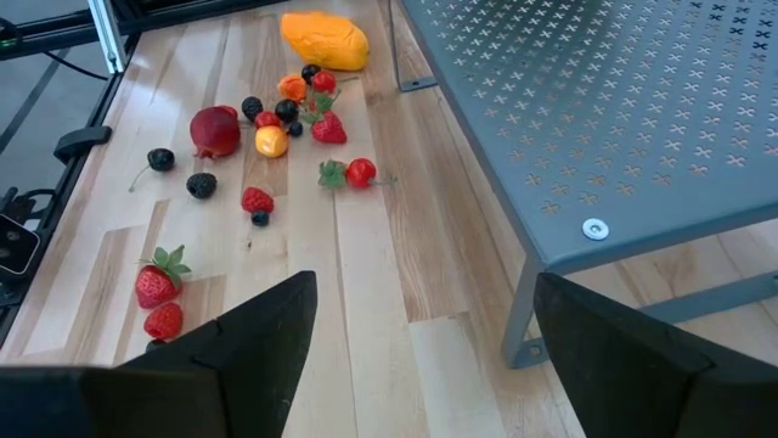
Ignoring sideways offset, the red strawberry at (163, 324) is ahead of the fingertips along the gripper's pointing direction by 14.4 cm.
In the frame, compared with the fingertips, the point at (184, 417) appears lower.
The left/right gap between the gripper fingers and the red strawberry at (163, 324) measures 17.6 cm left.
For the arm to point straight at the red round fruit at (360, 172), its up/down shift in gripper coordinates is 2.7 cm down.
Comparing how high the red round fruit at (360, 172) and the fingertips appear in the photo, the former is higher.
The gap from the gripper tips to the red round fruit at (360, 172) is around 24.8 cm.
